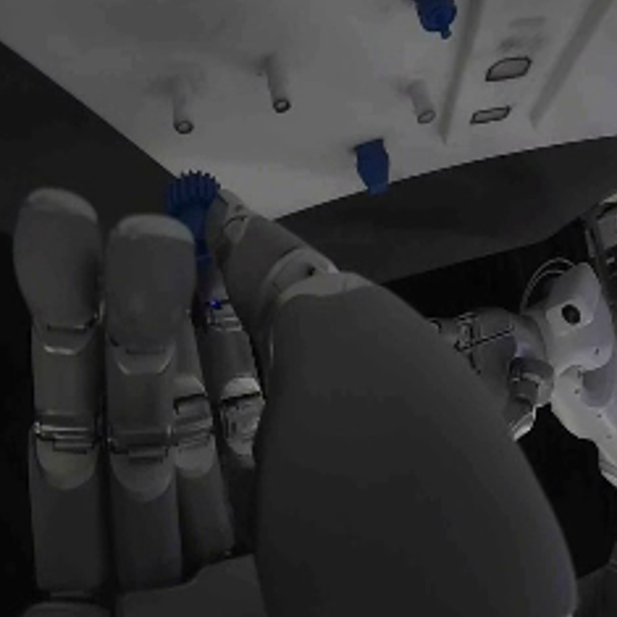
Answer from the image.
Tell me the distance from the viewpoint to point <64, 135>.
Approximately 13.2 centimetres.
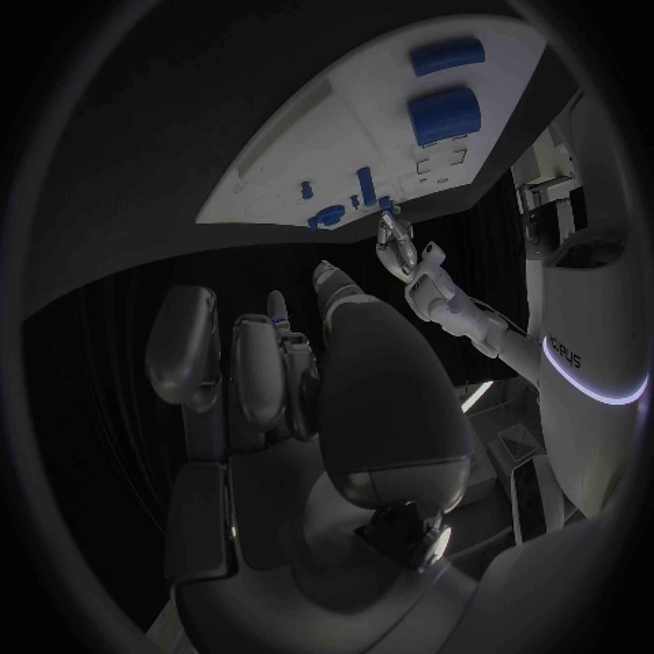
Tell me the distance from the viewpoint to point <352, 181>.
Approximately 21.9 centimetres.
